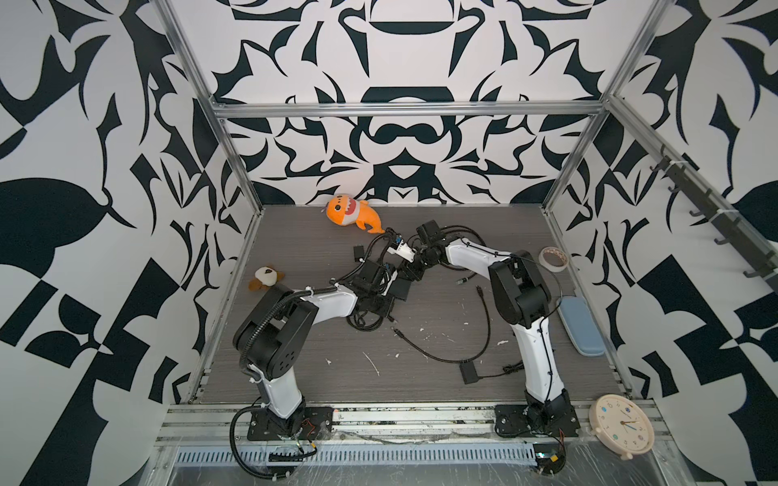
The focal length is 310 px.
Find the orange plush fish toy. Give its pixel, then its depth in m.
(341, 209), 1.109 m
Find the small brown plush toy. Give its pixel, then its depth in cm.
(265, 276), 99.8 cm
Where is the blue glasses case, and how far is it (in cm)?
(580, 326), 89.9 cm
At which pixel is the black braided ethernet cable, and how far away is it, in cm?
(487, 330), 91.6 cm
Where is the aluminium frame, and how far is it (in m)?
(218, 111), 0.954 m
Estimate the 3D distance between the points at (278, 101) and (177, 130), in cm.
29.4
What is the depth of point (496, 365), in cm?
84.2
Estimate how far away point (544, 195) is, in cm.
126.6
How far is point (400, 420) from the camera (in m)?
0.771
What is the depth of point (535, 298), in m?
0.605
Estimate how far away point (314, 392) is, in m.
0.811
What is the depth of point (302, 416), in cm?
68.5
